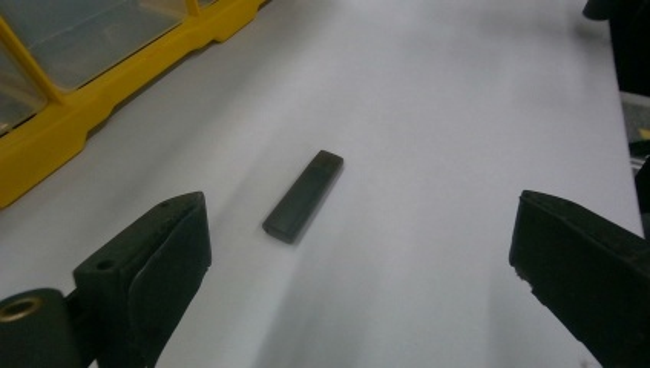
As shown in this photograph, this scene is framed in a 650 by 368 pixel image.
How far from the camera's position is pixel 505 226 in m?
0.184

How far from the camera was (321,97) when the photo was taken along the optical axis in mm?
246

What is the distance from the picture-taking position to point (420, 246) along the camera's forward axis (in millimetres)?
174

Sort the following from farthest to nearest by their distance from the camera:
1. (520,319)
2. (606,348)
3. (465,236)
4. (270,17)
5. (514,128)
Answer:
(270,17) → (514,128) → (465,236) → (520,319) → (606,348)

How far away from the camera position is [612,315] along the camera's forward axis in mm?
66

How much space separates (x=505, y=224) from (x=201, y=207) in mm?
165

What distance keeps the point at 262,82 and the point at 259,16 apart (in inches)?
4.06

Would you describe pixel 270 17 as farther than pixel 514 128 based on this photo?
Yes

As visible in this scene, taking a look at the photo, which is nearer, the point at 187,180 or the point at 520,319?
the point at 520,319

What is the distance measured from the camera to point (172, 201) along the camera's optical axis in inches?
3.38

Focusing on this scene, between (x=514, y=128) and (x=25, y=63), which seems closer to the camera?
(x=25, y=63)

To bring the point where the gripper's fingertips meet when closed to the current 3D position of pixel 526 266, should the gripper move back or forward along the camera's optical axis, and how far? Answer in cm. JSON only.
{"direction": "back", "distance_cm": 2.5}

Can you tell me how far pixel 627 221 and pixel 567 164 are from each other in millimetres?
45

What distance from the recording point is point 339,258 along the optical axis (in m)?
0.168

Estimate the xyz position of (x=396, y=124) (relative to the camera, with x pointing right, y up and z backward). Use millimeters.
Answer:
(49, 41, -230)

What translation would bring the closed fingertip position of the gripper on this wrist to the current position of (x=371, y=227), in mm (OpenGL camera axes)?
(15, -16, -66)

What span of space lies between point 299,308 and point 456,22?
30.8cm

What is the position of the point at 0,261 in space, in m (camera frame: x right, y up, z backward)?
(-0.156, -0.037, -0.159)

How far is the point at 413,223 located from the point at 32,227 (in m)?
0.200

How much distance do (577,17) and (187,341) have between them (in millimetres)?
441

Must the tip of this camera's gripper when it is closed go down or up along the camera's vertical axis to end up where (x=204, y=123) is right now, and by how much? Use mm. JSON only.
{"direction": "up", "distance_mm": 48}

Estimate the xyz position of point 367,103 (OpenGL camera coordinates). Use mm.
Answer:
(31, 59, -244)

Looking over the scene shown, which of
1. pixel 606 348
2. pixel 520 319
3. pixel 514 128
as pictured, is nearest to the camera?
pixel 606 348

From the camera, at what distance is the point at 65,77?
191 millimetres

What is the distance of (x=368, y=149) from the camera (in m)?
0.215

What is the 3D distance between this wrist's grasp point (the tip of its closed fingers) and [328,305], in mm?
64

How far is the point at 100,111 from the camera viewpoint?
0.681 ft
